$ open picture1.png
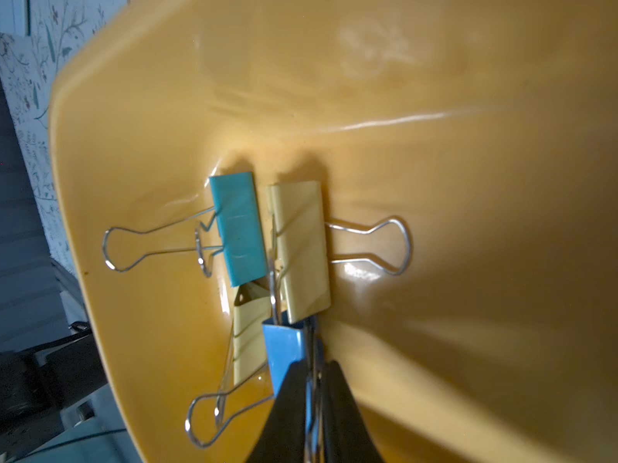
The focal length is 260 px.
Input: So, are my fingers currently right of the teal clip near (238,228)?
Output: Yes.
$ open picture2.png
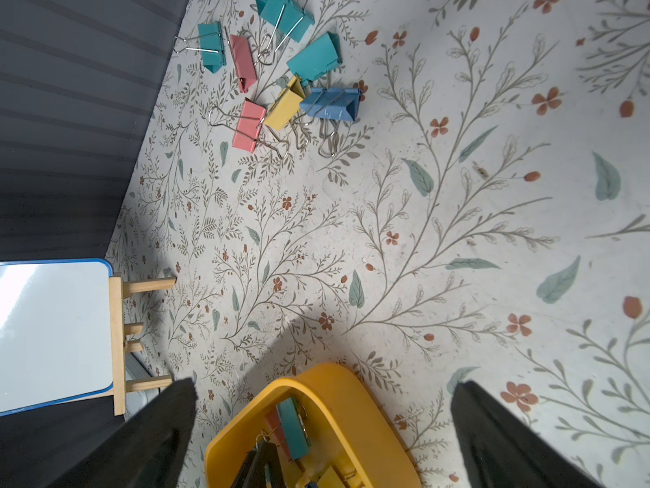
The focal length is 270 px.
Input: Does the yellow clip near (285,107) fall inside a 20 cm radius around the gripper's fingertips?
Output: No.
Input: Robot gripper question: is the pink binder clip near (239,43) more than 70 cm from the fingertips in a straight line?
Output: No.
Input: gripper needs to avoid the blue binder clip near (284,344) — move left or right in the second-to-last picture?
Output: Right.
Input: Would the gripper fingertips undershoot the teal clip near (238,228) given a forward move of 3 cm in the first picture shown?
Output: Yes.
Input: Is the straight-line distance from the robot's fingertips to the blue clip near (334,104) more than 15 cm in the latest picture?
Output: Yes.
